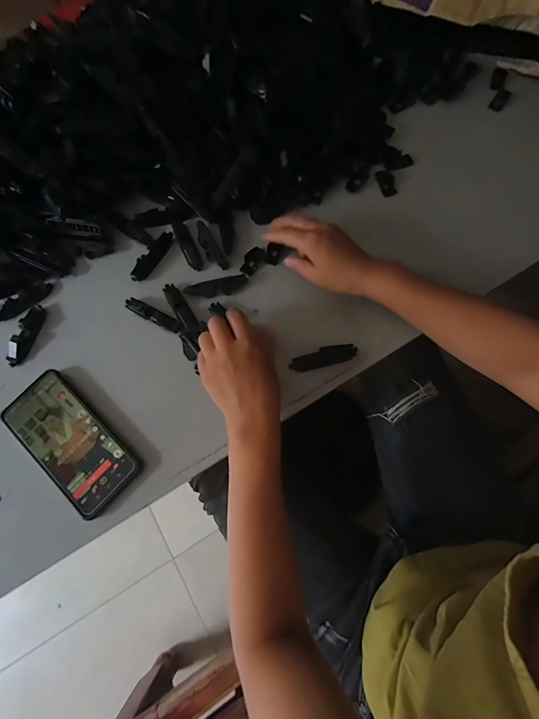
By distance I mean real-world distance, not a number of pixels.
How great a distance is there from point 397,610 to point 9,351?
1.796ft

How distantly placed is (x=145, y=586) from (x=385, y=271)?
931mm

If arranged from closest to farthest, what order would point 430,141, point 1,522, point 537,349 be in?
point 537,349, point 1,522, point 430,141

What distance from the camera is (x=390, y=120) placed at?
492 millimetres

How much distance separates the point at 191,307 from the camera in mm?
425

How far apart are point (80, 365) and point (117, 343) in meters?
0.05

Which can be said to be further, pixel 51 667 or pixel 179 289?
pixel 51 667

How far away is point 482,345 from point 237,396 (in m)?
0.26

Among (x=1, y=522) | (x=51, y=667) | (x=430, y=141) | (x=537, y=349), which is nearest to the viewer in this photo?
(x=537, y=349)

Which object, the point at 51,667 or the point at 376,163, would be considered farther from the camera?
the point at 51,667

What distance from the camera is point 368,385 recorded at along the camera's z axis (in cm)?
51.9

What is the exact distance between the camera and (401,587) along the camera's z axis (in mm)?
373

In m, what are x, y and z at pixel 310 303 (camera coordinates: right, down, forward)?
(0.050, -0.068, 0.402)

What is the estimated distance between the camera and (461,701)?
204 millimetres

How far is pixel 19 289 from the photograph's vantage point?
0.43 meters

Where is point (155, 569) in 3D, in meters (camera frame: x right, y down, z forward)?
(-0.293, 0.540, 0.843)

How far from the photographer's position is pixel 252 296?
425 mm

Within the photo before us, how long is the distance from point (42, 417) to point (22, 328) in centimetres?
12.1

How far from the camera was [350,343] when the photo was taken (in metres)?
0.40

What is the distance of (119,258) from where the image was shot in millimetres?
451

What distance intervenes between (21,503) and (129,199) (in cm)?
41.1

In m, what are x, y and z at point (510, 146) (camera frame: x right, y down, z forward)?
(0.351, -0.310, 0.478)

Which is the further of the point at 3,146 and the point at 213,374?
the point at 3,146
